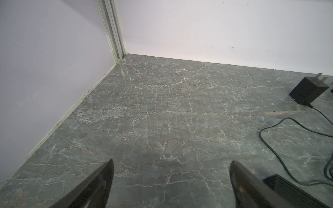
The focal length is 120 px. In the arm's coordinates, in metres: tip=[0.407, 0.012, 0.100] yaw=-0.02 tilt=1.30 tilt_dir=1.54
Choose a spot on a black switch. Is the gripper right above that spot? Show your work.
Black switch: pixel (288, 190)
Going straight down, the gripper lands at: (166, 196)
Offset right in the image ≈ 0.145 m
Offset up in the image ≈ -0.001 m
Image right, in the arm's axes = (cos(yaw), sin(yaw)) = (cos(-0.02), sin(-0.02)) = (1.000, -0.020)
Image up, in the arm's axes = (-sin(yaw), cos(yaw)) = (0.020, 1.000)
Move = offset right × image right + offset up × image up = 0.145 × (1.000, -0.020) + (-0.001) × (0.020, 1.000) = (0.145, -0.004) m
Target = tip + move = (0.407, 0.012) + (0.145, -0.004) = (0.552, 0.008) m
Distance to move = √(0.145² + (-0.004)²) = 0.145 m
Lined up (within 0.02 m)? 0.145 ≥ 0.02, so no
